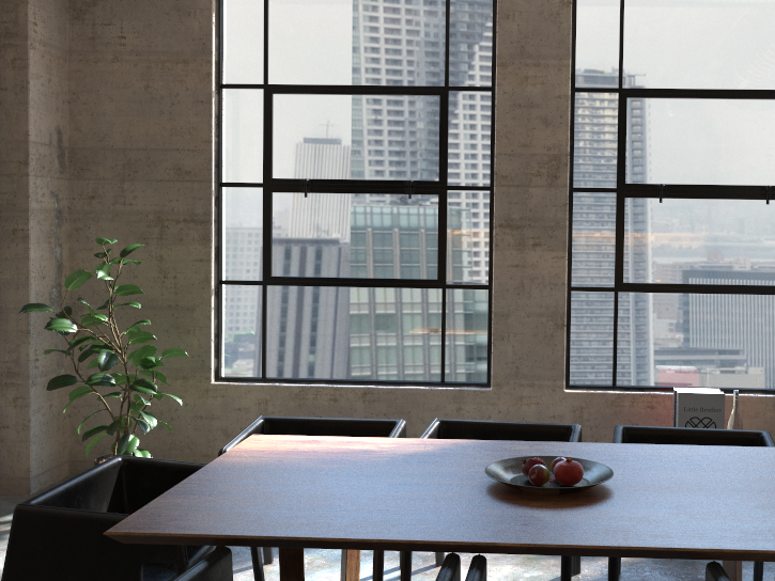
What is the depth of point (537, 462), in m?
3.20
